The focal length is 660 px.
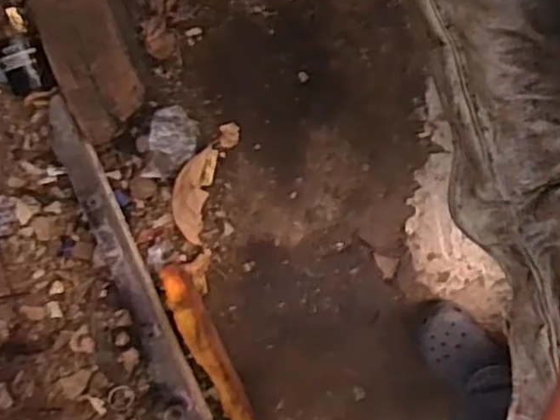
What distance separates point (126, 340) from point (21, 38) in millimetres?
485

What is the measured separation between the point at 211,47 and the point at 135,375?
0.530 m

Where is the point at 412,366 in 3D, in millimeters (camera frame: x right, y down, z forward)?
(220, 250, 1103)

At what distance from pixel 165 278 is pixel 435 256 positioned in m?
0.423

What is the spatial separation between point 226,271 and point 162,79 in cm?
32.0

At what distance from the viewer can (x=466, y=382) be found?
103.0cm

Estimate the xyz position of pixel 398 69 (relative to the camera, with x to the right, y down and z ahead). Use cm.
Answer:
(19.4, -22.8, 104.1)

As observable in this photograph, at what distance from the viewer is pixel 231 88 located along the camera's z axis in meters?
1.055

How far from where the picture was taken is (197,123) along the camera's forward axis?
1.064 meters

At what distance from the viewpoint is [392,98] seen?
1043 millimetres

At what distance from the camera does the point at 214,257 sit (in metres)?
1.096

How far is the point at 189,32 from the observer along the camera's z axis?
1045 mm

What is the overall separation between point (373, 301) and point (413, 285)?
71 mm

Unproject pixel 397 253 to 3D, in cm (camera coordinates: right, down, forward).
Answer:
(19.2, 6.7, 106.3)

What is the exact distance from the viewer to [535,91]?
47.1cm

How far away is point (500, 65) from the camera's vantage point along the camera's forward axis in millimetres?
470

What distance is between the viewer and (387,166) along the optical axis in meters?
1.041
